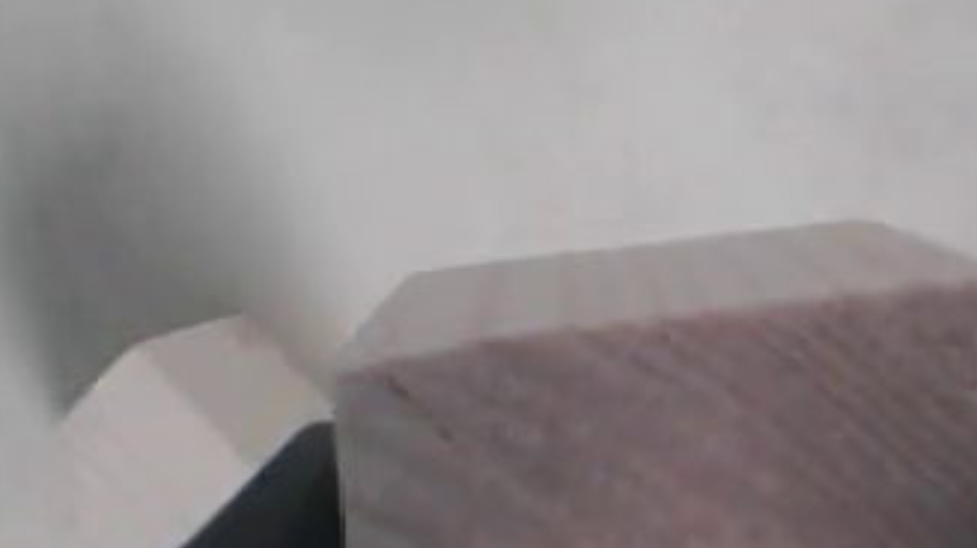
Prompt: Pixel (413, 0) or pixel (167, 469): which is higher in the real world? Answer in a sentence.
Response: Pixel (167, 469) is higher.

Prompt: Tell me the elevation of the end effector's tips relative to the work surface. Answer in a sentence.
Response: I'd estimate 4.3 inches.

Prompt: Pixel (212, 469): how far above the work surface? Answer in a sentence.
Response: It's 1.5 inches up.

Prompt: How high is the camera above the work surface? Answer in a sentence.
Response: It's 9.0 inches up.

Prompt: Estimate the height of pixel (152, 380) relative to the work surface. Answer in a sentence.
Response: It's 1.5 inches up.

